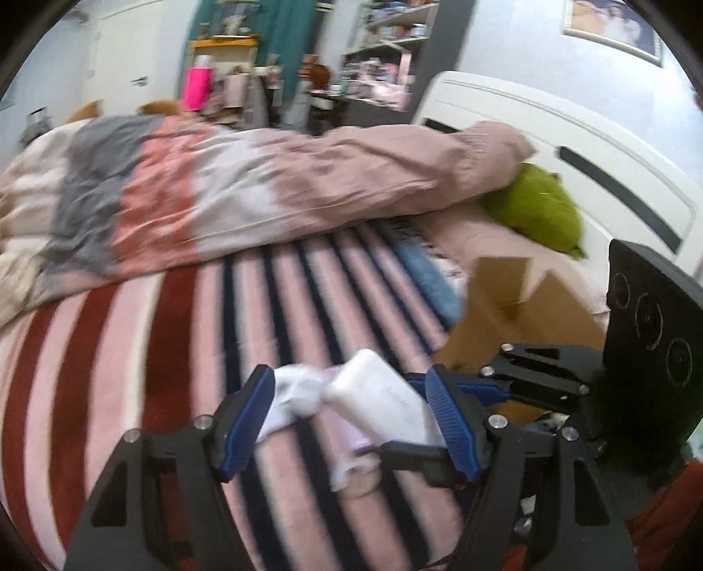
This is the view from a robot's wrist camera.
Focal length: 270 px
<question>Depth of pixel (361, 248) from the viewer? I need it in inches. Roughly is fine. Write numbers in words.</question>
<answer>twenty-two inches</answer>
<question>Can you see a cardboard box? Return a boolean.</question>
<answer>true</answer>
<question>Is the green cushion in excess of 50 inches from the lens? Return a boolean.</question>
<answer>false</answer>
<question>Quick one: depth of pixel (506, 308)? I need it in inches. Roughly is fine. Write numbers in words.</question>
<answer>fourteen inches</answer>
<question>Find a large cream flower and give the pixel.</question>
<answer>not in the image</answer>
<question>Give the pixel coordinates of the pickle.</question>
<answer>not in frame</answer>
